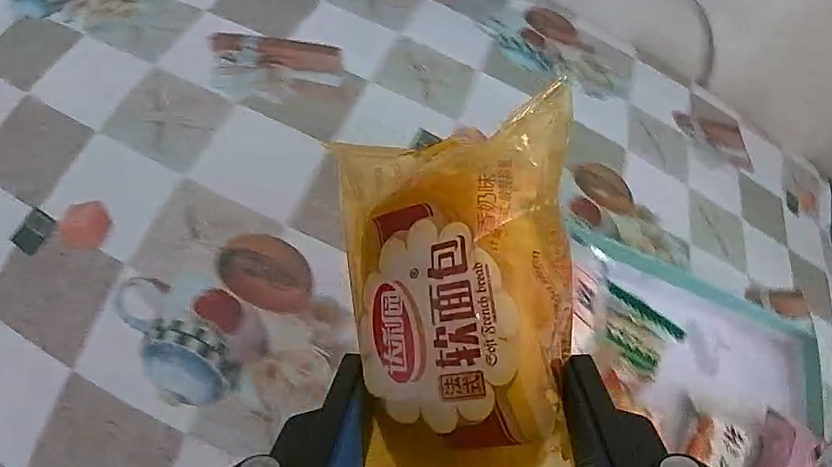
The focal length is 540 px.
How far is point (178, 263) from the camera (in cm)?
24.7
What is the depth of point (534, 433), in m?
0.097
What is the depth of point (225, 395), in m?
0.227
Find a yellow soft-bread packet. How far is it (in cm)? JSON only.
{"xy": [453, 228], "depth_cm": 10.3}
